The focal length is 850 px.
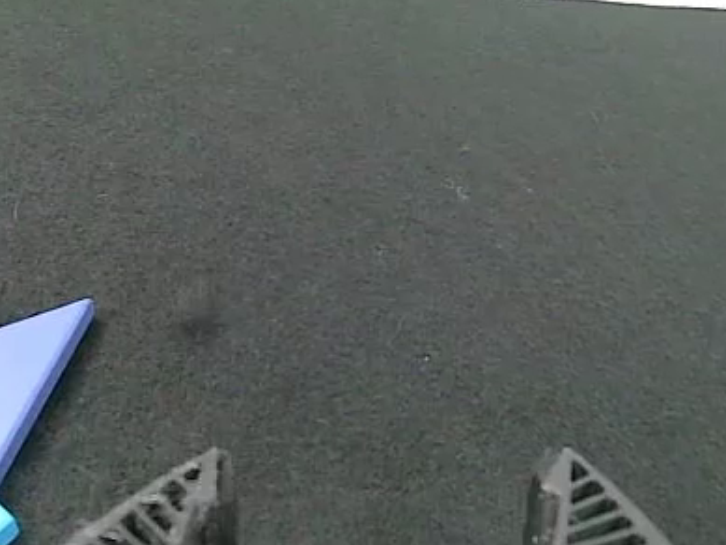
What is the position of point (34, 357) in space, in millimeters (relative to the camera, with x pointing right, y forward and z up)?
(-87, 218, -22)

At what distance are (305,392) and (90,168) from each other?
4.54 inches

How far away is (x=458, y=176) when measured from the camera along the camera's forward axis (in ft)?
1.007

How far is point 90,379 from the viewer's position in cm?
22.5

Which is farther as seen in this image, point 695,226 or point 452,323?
point 695,226

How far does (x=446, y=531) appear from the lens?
0.686ft

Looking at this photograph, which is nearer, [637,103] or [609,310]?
[609,310]

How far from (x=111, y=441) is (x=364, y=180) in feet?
0.434

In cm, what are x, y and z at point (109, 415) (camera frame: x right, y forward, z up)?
(-6.7, 21.8, -3.8)

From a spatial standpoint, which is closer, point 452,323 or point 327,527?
point 327,527

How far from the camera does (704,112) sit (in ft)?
1.161

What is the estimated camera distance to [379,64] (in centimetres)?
35.1

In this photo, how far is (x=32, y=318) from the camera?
227 mm

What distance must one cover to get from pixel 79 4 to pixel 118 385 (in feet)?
0.653

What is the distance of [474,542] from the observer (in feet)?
0.683

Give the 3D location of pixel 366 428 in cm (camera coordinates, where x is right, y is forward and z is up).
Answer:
(0.1, 22.7, -4.2)

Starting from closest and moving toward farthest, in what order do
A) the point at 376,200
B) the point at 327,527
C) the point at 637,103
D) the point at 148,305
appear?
the point at 327,527, the point at 148,305, the point at 376,200, the point at 637,103

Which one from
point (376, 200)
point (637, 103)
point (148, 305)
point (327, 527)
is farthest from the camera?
point (637, 103)

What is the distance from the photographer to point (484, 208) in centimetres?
29.6

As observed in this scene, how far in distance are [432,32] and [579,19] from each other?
0.231 ft

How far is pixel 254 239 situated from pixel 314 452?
0.266ft

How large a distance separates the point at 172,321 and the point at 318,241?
0.187ft

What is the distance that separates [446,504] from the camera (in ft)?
0.703
